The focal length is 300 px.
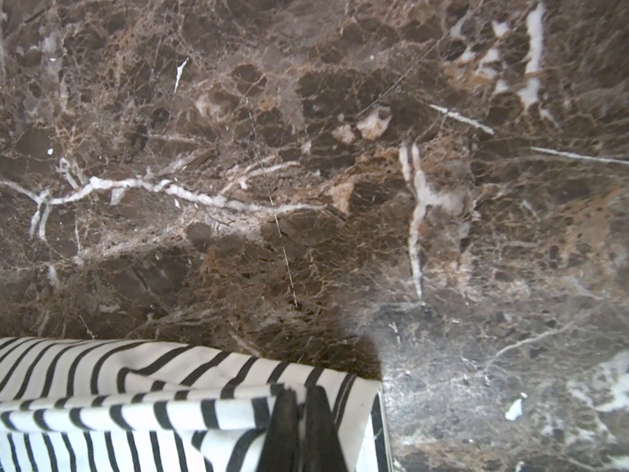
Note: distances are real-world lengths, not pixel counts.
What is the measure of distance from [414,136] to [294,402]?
0.394 ft

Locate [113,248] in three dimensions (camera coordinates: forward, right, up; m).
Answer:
(0.181, -0.127, -0.007)

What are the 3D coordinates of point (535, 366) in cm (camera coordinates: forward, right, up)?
(14.6, 10.5, -5.8)

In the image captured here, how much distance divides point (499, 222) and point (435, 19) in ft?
0.301

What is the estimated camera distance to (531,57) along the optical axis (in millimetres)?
133

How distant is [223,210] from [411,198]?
0.331 ft

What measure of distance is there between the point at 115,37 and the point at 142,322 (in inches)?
6.26

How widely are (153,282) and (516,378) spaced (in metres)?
0.203

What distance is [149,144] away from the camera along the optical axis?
170 mm

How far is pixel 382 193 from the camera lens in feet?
0.493

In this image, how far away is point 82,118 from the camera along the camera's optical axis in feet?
0.577

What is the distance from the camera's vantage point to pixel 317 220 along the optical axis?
15.7cm

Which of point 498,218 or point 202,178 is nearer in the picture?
point 498,218

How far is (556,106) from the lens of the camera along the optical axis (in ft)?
0.439

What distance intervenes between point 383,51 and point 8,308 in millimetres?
290

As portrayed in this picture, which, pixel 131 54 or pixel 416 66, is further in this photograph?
pixel 131 54

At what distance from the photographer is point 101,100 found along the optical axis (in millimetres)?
172

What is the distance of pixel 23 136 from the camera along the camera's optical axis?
0.607 feet

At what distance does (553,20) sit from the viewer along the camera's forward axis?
0.131 meters

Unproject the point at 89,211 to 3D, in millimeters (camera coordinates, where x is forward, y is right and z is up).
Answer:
(182, -143, 14)
